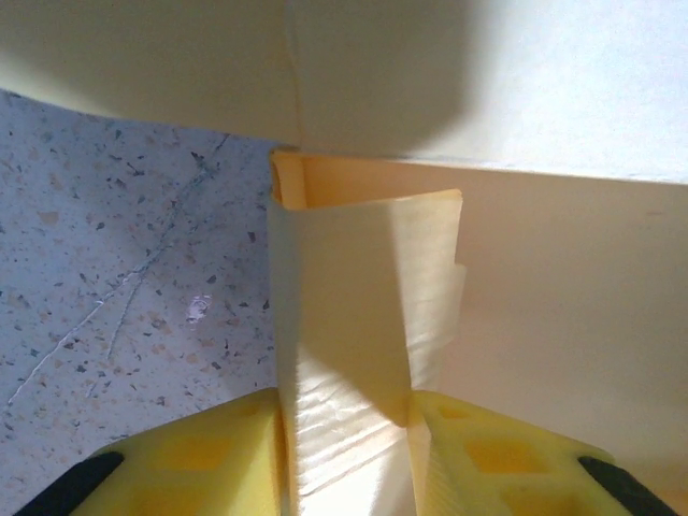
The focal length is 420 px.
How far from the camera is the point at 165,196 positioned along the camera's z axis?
0.353 ft

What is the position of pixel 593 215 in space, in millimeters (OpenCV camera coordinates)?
(60, -10, 100)

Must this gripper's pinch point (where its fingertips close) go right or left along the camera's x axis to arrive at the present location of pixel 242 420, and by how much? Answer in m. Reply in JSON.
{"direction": "left", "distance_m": 0.019}

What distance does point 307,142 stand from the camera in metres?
0.097

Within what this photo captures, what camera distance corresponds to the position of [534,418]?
0.123 metres

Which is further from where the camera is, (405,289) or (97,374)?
(97,374)

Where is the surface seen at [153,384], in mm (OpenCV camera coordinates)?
(-58, 39, 127)

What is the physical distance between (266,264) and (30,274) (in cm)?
6.7

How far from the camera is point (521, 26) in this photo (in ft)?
0.283

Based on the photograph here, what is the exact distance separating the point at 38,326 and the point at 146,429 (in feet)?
0.149

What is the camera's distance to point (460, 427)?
7.1cm

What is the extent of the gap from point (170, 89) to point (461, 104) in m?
0.066

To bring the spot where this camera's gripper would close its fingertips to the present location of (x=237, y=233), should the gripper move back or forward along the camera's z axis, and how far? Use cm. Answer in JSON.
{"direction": "forward", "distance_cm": 1.7}

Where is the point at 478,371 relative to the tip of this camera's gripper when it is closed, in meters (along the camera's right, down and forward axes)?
(0.037, -0.002, 0.024)

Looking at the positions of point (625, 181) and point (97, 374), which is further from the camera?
point (97, 374)

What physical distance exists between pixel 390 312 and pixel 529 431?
3.2 cm

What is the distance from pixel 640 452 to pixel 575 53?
115 millimetres

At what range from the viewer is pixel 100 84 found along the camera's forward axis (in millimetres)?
97

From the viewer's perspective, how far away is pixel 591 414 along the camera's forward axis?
121mm

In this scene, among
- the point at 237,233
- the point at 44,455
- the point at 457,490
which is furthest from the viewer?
the point at 44,455

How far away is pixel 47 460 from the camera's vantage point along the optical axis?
13.9 cm

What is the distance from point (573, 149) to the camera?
0.095 m

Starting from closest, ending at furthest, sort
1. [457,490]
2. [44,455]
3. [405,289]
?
[457,490], [405,289], [44,455]

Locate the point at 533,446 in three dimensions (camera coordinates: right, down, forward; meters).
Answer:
(0.030, 0.030, 0.066)

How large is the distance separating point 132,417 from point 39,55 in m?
0.104

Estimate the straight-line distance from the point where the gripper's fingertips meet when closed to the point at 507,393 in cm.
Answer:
5.3

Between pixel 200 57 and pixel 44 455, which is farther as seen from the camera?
pixel 44 455
